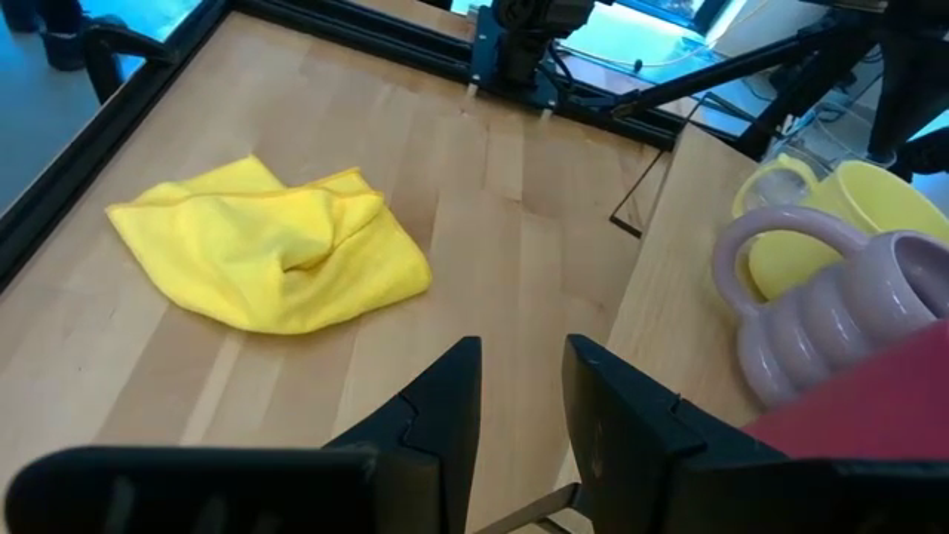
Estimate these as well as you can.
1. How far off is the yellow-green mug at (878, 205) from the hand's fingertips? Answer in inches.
13.7 inches in a straight line.
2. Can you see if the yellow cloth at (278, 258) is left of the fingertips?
yes
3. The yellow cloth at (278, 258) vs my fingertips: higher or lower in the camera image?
The yellow cloth at (278, 258) is higher in the camera image.
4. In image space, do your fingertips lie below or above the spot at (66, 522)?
In the photo, the fingertips are above the spot at (66, 522).
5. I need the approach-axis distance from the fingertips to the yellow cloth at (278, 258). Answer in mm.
Roughly 231 millimeters ahead of the tips.
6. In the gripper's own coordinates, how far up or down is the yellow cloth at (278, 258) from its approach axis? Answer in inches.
Go 2.1 inches down.
